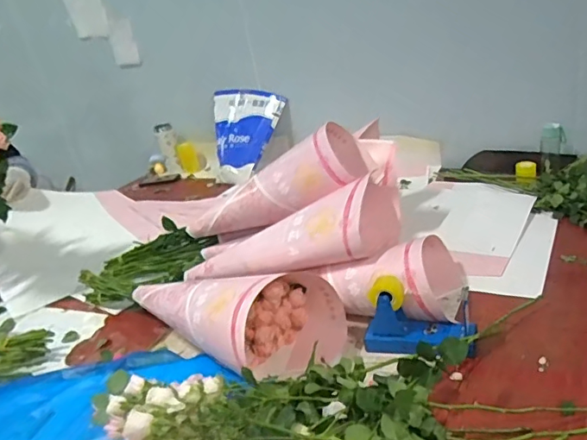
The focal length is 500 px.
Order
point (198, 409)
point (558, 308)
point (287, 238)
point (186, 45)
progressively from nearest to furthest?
point (198, 409)
point (558, 308)
point (287, 238)
point (186, 45)

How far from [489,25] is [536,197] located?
0.489 m

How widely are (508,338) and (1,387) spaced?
3.113ft

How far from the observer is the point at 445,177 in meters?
1.625

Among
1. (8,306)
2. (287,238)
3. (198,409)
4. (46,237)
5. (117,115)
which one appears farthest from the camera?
(117,115)

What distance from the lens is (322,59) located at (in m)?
1.757

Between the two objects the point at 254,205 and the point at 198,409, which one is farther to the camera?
the point at 254,205

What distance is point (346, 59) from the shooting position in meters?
1.672

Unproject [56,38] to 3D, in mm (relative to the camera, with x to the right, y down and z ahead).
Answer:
(-969, -775, 2431)

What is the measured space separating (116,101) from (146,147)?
0.235 metres

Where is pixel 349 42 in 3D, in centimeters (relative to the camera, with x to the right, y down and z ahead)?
(18.6, -56.8, 161.0)

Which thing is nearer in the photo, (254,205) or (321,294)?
(321,294)

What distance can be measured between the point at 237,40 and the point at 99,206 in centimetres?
76.9

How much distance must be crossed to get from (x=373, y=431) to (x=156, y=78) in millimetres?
1998

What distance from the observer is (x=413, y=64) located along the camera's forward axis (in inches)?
59.20

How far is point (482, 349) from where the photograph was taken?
0.852 m

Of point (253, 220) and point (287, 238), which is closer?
point (287, 238)

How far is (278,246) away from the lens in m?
1.087

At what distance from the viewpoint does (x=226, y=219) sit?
1.271 metres

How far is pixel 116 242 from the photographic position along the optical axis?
1719mm

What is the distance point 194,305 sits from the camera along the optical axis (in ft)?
3.080

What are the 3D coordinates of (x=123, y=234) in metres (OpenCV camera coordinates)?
(-0.509, 0.046, 1.740)

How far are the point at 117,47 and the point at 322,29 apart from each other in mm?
1018
